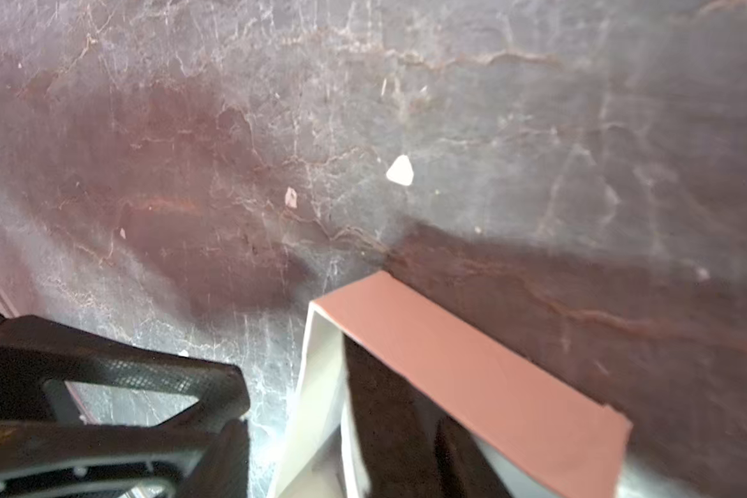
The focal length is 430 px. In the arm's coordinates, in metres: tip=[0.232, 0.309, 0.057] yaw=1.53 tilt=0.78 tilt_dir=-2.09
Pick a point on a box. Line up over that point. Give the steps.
Box: at (458, 359)
Spot straight below the gripper: (439, 368)
Offset right in the picture ≈ 0.013 m
Offset up in the picture ≈ 0.013 m
Picture right, in the arm's axes = (cos(yaw), sin(yaw)) = (cos(1.53), sin(1.53)) = (0.041, 0.999)
Picture up, in the arm's axes = (-sin(yaw), cos(yaw)) = (-0.999, 0.041)
Move = offset right × picture right + offset up × picture up = 0.013 × (0.041, 0.999) + 0.013 × (-0.999, 0.041) = (-0.012, 0.014) m
Goal = tip + move = (0.232, 0.309) + (-0.012, 0.014) = (0.220, 0.323) m
Length of the move = √((-0.012)² + 0.014²) = 0.018 m
Lined up before moving (within 0.02 m)? 0.018 < 0.02, so yes
